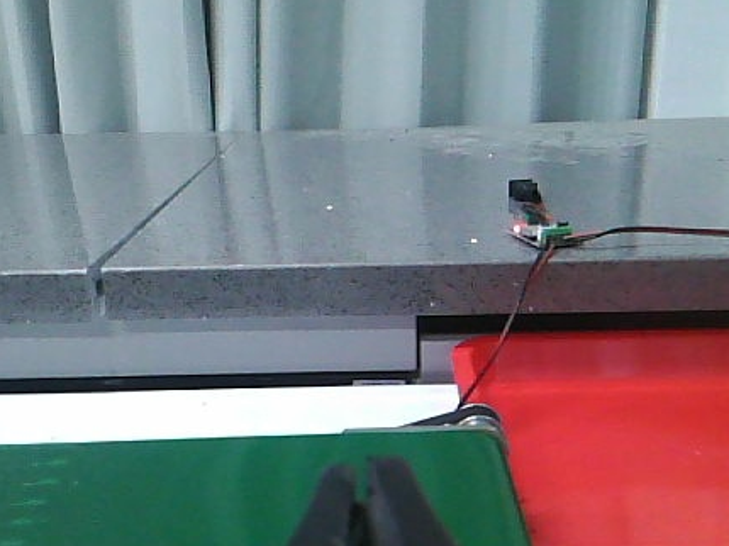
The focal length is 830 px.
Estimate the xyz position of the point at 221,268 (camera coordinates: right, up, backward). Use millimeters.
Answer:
(-98, 3, -570)

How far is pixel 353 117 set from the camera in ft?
4.072

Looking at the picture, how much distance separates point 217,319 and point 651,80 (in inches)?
33.60

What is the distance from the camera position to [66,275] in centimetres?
57.5

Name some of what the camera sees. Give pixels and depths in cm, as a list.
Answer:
- red tray (702, 419): 54.4 cm

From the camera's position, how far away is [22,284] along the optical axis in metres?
0.578

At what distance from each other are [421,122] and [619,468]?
2.624 ft

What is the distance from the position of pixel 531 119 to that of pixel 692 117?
224 millimetres

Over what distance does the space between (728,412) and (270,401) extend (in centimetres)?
30.7

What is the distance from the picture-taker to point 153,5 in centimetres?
115.7

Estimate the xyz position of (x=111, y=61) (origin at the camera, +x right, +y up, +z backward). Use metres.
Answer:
(-0.365, 0.303, -1.215)

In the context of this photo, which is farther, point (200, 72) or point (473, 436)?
point (200, 72)

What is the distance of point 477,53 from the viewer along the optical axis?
1211 mm

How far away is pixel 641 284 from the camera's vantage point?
1.850 feet

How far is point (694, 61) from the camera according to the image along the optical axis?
3.881 feet

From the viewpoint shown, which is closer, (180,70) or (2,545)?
(2,545)

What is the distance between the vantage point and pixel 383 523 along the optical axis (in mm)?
92

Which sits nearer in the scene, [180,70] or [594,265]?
[594,265]
